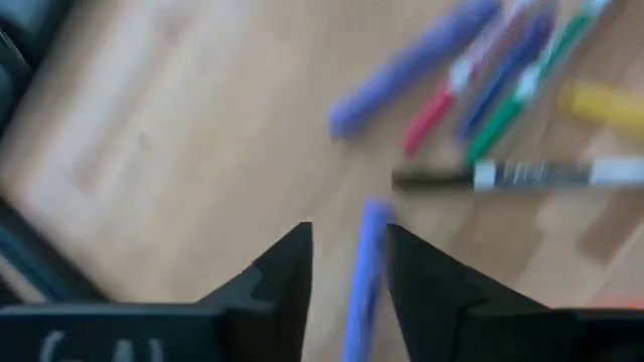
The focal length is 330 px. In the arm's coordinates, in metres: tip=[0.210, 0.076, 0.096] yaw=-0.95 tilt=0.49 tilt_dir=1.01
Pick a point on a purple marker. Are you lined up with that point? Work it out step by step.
Purple marker: at (378, 210)
Where the gripper would land: (371, 229)
Offset right in the image: about 0.004 m
Offset up in the image: about 0.013 m
Image right, in the arm's axes = (cos(yaw), sin(yaw)) = (cos(-0.95), sin(-0.95)) = (0.582, -0.813)
Image up, in the arm's axes = (-sin(yaw), cos(yaw)) = (0.813, 0.582)
Move = offset right * image right + offset up * image up = 0.004 * (0.582, -0.813) + 0.013 * (0.813, 0.582) = (0.013, 0.004) m
Target = tip + move = (0.210, 0.076) + (0.013, 0.004) = (0.223, 0.080) m
Distance to move = sqrt(0.013^2 + 0.004^2) = 0.014 m
Lined up (within 0.02 m)? 0.014 < 0.02, so yes
